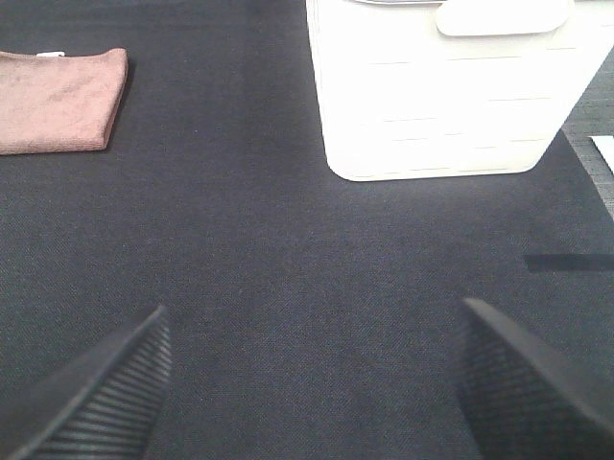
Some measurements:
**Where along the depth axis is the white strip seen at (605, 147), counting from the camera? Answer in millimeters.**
Depth: 1213 mm.

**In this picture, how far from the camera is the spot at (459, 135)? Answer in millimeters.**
The spot at (459, 135) sits about 422 mm away.

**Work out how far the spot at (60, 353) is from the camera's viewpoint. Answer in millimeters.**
I'd estimate 366 mm.

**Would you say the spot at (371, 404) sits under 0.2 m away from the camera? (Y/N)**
N

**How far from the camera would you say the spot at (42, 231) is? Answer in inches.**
Looks like 17.3 in.

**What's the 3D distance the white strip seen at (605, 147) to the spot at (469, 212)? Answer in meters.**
Close to 0.976 m.

